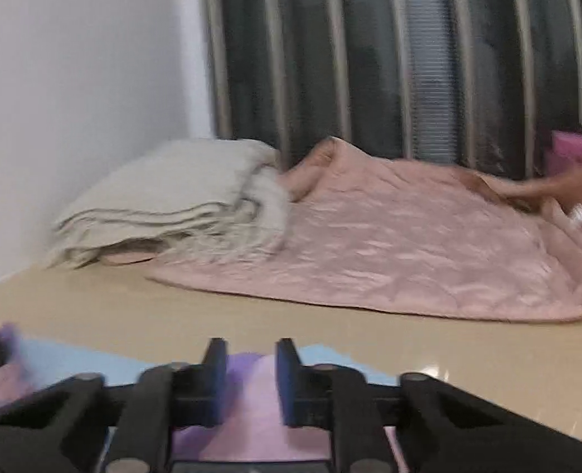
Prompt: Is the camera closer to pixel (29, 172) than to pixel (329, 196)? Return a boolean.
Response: True

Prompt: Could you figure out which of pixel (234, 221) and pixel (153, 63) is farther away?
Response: pixel (153, 63)

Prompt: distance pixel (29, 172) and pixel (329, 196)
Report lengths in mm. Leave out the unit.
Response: 536

